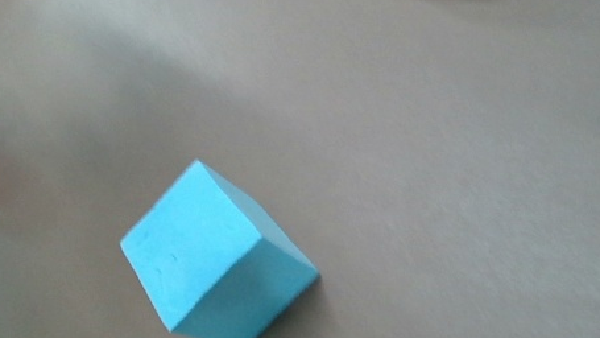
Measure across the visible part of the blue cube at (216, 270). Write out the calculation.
True size ≈ 8.2 cm
Edge pixels: (154, 206), (269, 324)
Apparent size = √((269 - 154)² + (324 - 206)²) = 165 px
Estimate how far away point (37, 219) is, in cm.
39.8
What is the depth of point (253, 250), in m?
0.22
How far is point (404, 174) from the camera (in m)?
0.26
